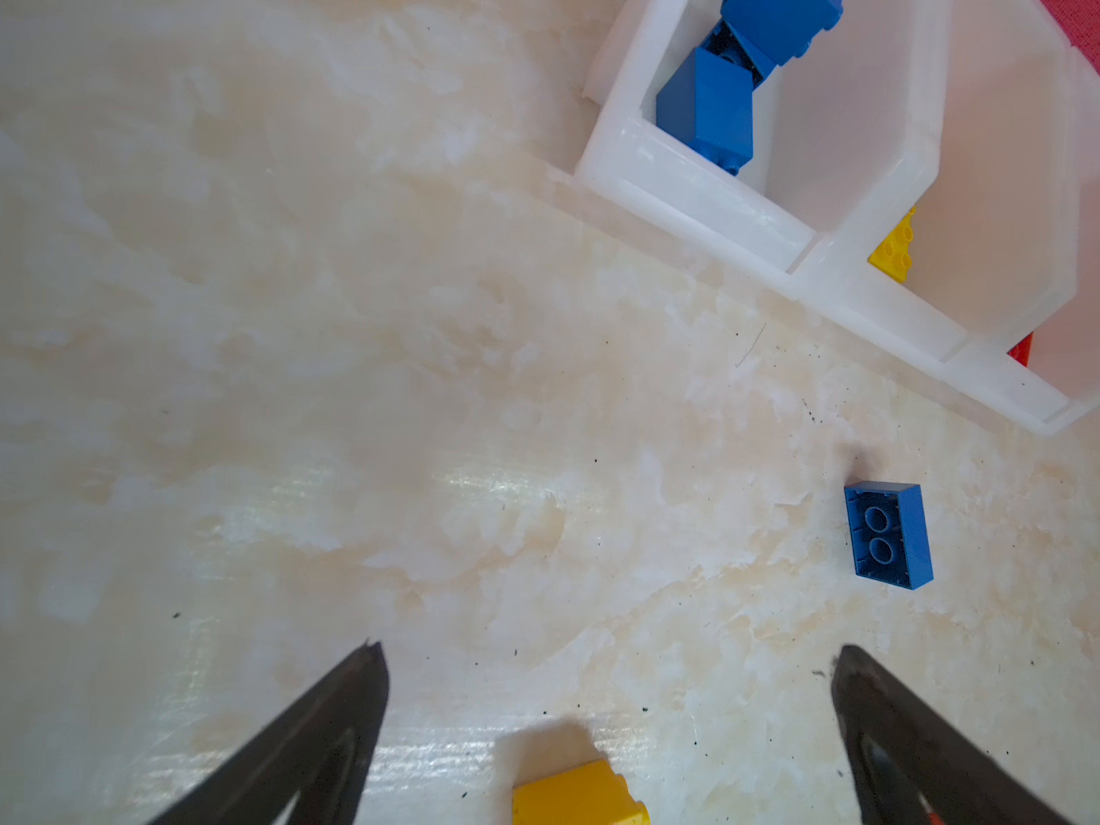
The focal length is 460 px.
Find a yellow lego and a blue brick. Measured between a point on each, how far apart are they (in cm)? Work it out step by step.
Yellow lego: at (579, 797), depth: about 17.0 cm
Blue brick: at (785, 32), depth: about 20.3 cm
Gap across the image: about 30.2 cm
Depth gap = 20.3 - 17.0 = 3.3 cm
Distance = sqrt(gap across the image^2 + depth gap^2) = sqrt(30.2^2 + 3.3^2) = 30.4 cm
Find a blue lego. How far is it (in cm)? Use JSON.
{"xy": [886, 511], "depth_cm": 24.8}
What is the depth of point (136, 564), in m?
0.13
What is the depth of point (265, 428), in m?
0.15
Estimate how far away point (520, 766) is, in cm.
17.5
